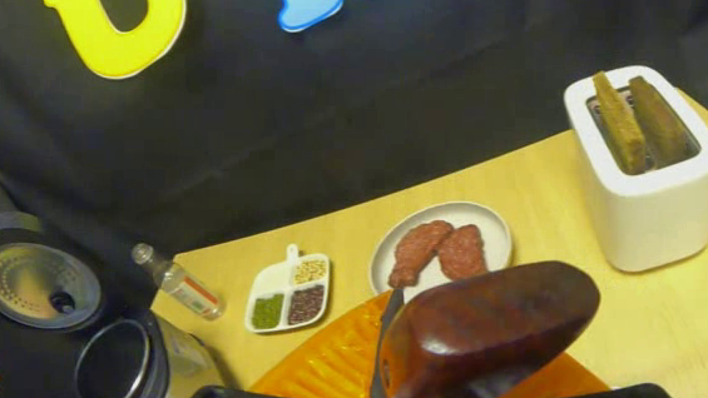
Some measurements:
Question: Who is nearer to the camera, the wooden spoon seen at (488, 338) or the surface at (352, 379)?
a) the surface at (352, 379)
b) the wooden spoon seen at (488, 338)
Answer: b)

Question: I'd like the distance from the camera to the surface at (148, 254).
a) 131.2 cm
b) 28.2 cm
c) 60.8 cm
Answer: c)

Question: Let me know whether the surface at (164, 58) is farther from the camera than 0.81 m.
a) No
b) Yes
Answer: a)

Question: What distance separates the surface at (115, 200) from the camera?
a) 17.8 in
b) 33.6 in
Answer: b)

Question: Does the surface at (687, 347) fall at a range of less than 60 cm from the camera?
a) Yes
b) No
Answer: a)

